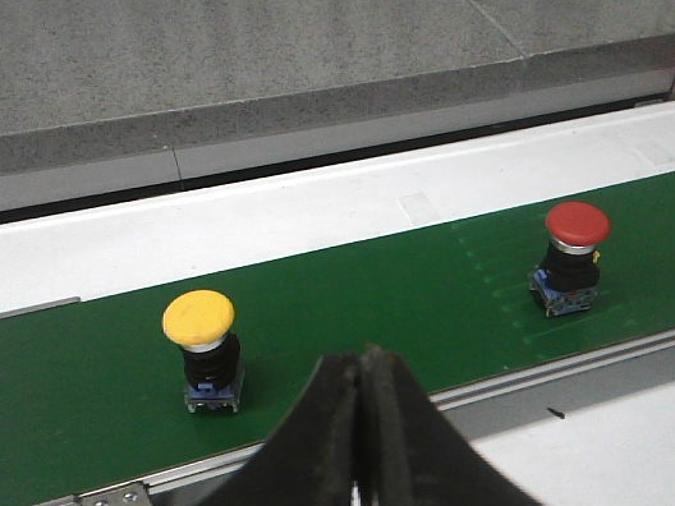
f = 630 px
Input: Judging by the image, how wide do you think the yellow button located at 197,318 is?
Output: 3.8 cm
